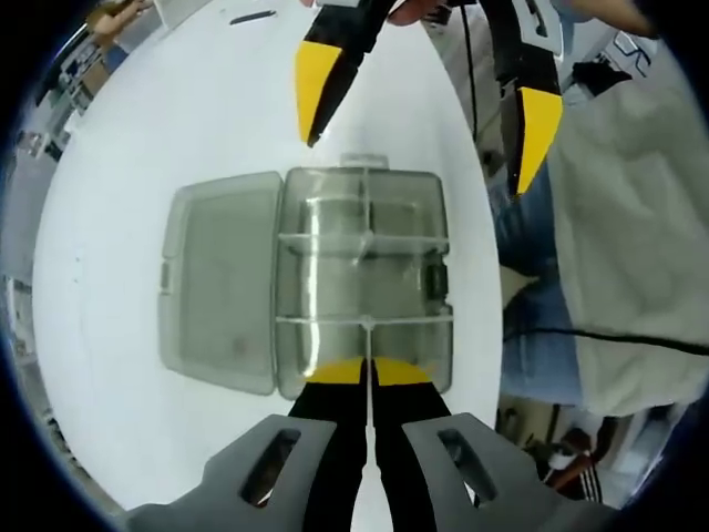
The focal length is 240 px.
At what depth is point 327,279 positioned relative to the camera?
7.52 inches

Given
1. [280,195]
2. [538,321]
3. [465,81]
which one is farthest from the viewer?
[465,81]

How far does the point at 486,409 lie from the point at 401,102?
358mm

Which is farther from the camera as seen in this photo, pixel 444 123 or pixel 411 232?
pixel 444 123

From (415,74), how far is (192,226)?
13.43 inches

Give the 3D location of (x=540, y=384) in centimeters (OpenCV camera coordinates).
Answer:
(24.3, 17.5, 22.2)

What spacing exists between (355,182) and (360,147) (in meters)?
0.065

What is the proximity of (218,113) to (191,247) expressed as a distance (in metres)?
0.182

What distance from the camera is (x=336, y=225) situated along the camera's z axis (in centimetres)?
20.0

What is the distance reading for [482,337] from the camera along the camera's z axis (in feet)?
0.637

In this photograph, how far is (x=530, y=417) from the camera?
0.810 metres

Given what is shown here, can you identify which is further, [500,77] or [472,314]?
[472,314]

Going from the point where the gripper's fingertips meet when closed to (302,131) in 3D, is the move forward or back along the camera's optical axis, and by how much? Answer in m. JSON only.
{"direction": "back", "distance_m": 0.034}

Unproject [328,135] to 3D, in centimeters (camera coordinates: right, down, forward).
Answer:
(-3.8, -12.6, 21.9)

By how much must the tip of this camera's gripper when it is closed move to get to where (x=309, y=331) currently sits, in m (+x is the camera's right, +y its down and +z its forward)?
(-0.042, 0.010, 0.057)

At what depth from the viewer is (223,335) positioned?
0.155m

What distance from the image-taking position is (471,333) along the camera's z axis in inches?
7.64

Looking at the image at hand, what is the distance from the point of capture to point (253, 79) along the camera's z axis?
0.758ft

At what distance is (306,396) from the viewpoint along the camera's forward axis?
0.072 meters

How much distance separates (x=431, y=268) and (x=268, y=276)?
126 mm

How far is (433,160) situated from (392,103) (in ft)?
0.300

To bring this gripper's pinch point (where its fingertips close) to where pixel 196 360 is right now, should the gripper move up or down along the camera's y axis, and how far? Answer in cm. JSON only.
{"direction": "down", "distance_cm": 3.6}

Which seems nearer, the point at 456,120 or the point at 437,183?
the point at 437,183

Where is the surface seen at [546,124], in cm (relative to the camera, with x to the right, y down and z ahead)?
(7.3, -5.3, 6.1)

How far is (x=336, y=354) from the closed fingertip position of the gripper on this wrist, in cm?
6.5

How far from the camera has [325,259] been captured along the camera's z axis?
0.636 feet

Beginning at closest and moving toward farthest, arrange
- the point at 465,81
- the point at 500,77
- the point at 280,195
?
the point at 500,77, the point at 280,195, the point at 465,81
